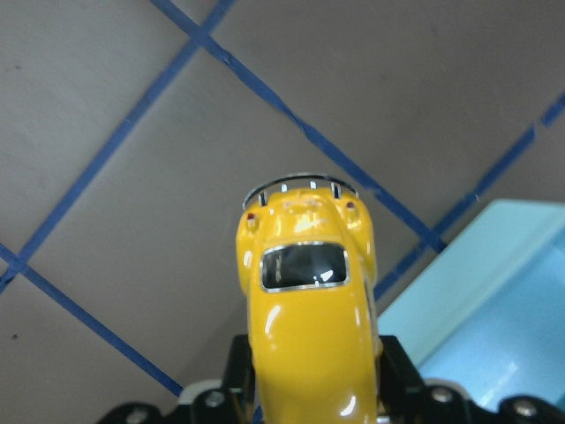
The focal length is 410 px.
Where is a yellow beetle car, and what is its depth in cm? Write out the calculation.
Location: (306, 264)
Edges: (247, 304), (373, 296)
Apparent size = sqrt((373 - 247)^2 + (304 - 296)^2) = 126 px
Real size ≈ 4.1 cm
Depth = focal length * real size / apparent size = 410 * 4.1 / 126 = 13.3 cm
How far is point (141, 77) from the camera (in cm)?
31.4
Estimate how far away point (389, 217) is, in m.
0.323
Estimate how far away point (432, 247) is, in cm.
32.5
